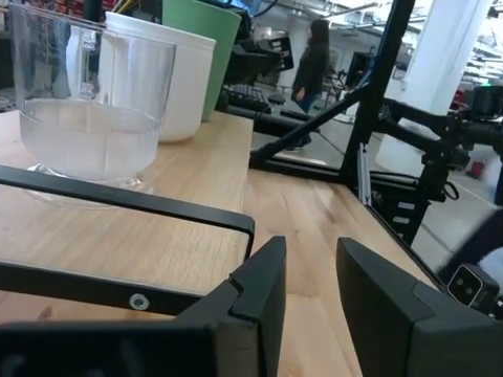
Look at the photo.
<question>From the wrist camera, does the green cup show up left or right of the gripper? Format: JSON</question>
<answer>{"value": "left"}</answer>
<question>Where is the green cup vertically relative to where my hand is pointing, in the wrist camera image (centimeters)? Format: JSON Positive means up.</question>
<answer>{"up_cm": 11.3}</answer>
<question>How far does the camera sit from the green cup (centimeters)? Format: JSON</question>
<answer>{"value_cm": 38.5}</answer>
